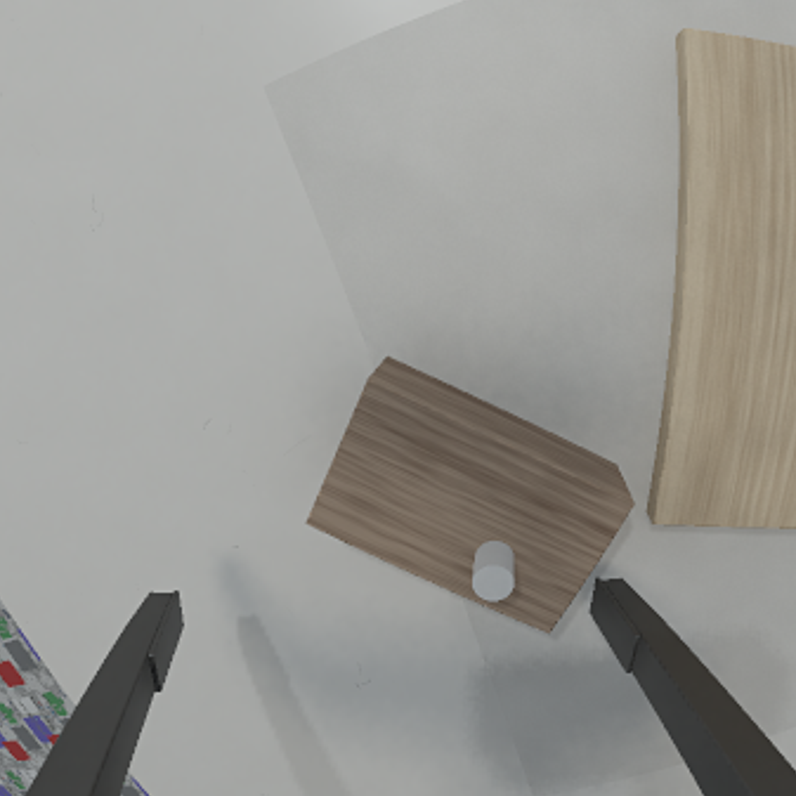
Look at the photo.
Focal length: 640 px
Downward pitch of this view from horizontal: 73 deg
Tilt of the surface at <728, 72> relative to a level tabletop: 0 deg
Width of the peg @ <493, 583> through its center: 10mm
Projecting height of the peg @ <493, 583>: 12mm
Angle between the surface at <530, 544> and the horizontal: 0 deg
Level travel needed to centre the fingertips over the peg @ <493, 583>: 29mm
